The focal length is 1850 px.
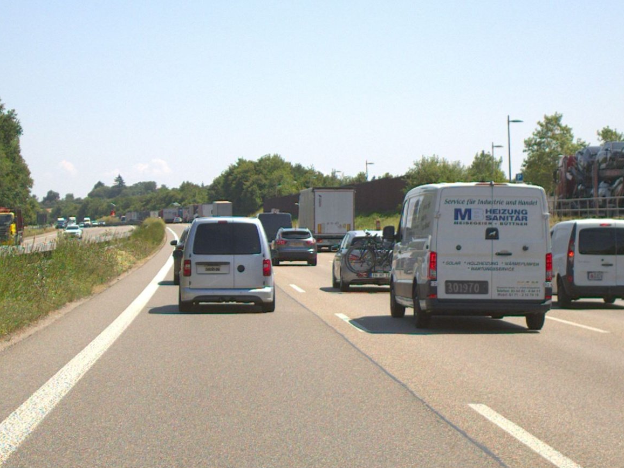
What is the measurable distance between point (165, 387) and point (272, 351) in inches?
217

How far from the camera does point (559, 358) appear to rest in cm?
2266

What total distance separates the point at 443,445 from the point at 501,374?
655 cm

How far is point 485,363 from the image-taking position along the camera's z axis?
21660 millimetres

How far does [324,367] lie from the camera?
20472 millimetres

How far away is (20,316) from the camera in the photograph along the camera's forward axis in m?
26.6

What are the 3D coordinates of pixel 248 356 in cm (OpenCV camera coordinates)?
(-76, 147, 2223)

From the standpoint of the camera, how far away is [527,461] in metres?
12.6

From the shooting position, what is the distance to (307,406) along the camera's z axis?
16.2 m

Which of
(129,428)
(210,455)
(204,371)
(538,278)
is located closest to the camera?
(210,455)

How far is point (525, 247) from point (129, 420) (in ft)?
43.5

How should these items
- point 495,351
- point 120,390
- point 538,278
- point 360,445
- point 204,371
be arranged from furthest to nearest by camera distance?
point 538,278
point 495,351
point 204,371
point 120,390
point 360,445

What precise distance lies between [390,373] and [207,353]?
3601 millimetres

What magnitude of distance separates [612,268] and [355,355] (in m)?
14.4

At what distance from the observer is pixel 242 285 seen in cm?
3277

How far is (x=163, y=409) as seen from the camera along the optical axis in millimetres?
15926

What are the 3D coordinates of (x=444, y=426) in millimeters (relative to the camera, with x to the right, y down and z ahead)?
(1049, 1516, 14717)

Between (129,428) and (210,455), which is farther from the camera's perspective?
(129,428)

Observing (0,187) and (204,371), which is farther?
(0,187)

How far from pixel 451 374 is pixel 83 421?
19.8 feet

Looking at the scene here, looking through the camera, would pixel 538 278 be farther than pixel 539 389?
Yes

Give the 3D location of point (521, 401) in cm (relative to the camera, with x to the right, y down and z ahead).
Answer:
(192, 153, 1700)

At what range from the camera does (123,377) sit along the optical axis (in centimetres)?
1910
